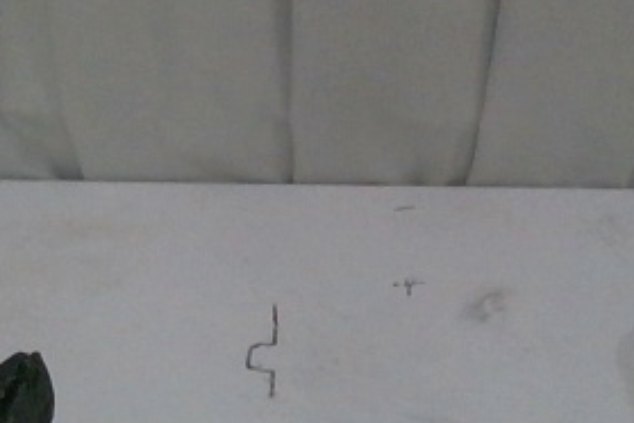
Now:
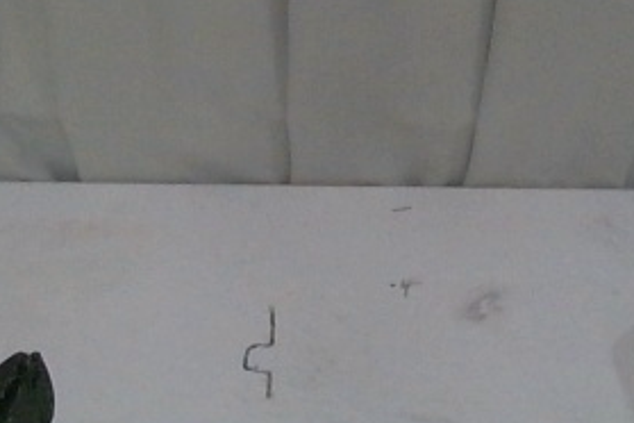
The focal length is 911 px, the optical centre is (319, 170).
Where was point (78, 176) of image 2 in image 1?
[81, 174]
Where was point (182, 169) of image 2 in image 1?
[185, 168]
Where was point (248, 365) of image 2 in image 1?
[251, 364]
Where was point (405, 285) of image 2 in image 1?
[408, 284]
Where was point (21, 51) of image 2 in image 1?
[24, 49]
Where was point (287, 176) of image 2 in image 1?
[290, 174]
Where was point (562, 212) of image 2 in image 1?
[565, 212]
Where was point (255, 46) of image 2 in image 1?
[258, 45]
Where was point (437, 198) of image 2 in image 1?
[440, 198]
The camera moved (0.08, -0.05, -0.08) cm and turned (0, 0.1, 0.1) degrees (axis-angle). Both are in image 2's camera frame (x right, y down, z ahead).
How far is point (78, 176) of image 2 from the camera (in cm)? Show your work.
Match in image 1: (81, 174)
Lens distortion: small
With the camera's turn undone = (81, 174) rotated by (0, -0.1, -0.1) degrees = (79, 174)
Shift in y = 174 - 176 = -2 px, too small to triangulate
Estimated depth ~ 61.6 cm
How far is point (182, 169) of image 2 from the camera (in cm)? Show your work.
Match in image 1: (185, 168)
Lens distortion: small
With the camera's turn undone = (185, 168) rotated by (0, -0.1, -0.1) degrees = (183, 168)
Shift in x = 183 - 182 = 1 px, too small to triangulate
Estimated depth ~ 60.9 cm
